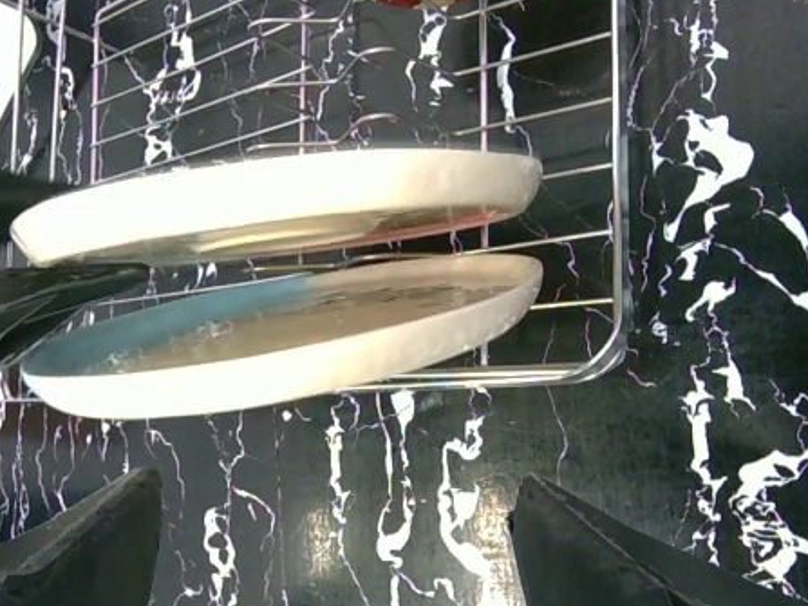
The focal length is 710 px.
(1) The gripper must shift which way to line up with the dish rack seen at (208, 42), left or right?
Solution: left
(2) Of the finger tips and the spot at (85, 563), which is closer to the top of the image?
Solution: the finger tips
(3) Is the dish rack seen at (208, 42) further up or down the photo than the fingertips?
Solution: up
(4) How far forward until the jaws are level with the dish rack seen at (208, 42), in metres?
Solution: 0.42 metres
